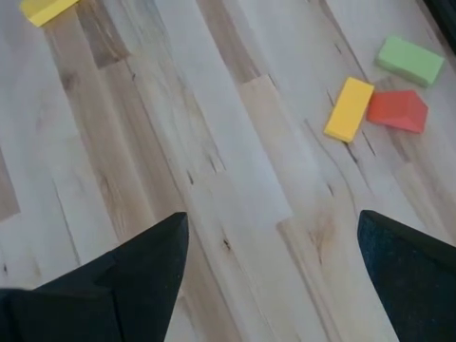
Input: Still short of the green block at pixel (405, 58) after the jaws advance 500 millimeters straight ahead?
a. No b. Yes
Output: a
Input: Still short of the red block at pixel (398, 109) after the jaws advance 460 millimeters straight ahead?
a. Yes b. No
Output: b
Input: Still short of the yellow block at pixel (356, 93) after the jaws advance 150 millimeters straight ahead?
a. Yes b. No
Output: a
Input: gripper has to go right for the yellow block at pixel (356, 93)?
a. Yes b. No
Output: a
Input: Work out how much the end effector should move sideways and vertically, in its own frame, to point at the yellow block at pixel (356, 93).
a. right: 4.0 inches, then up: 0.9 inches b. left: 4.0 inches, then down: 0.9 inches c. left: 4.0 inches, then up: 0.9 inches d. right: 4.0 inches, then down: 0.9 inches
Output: a
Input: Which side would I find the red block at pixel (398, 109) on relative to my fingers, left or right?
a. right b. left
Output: a
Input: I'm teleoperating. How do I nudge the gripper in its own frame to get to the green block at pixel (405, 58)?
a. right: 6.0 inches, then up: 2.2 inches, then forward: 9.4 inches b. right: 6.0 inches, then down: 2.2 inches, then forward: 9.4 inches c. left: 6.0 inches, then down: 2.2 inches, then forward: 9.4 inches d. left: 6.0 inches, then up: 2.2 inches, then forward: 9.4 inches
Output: a
